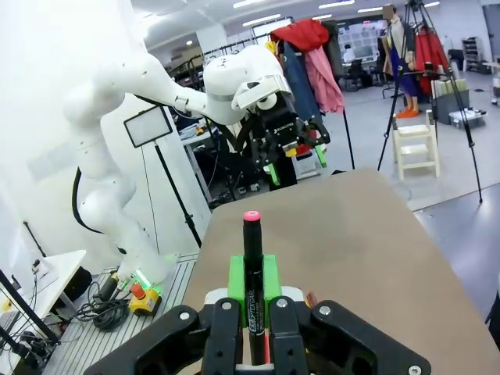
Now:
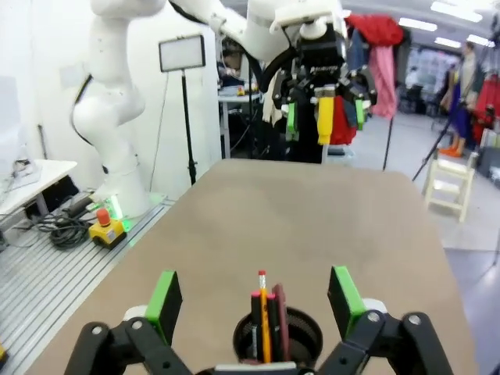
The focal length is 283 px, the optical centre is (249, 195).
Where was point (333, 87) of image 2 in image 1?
[295, 141]
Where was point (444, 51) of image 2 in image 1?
[370, 19]
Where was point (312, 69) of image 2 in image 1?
[275, 130]
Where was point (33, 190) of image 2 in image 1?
[58, 287]
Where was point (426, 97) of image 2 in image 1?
[368, 68]
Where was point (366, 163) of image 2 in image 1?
[334, 155]
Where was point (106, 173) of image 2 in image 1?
[124, 253]
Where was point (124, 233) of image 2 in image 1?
[160, 298]
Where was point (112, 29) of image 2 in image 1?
[89, 130]
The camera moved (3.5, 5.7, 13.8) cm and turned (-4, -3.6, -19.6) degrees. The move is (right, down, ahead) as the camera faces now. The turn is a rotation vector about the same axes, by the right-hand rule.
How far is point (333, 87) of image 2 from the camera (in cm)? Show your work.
Same point in image 1: (295, 141)
Lens distortion: too large to triangulate
Depth by eye ≈ 37.6 cm
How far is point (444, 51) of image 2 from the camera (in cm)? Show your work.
Same point in image 1: (370, 19)
Lens distortion: too large to triangulate
Depth by eye ≈ 452.2 cm
